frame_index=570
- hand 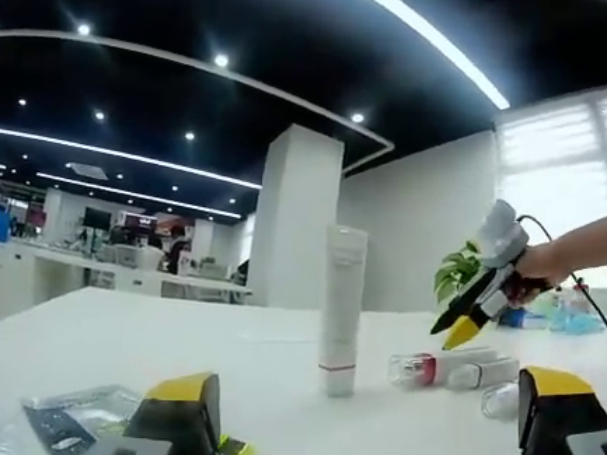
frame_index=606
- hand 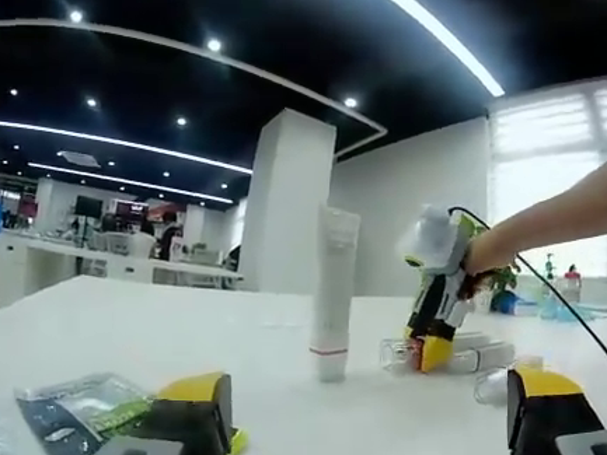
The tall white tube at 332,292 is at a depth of 1 foot.
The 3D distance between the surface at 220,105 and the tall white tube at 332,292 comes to 12 feet.
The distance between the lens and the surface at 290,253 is 10 feet.
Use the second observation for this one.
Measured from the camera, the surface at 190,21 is 7 feet away.
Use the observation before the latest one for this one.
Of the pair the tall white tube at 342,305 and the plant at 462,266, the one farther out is the plant.
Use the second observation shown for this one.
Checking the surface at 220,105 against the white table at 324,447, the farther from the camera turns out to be the surface at 220,105.
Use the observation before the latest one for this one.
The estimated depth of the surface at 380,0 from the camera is 5 feet.
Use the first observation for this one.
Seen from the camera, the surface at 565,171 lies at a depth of 6 feet.
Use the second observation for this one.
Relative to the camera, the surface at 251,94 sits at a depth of 11 feet.
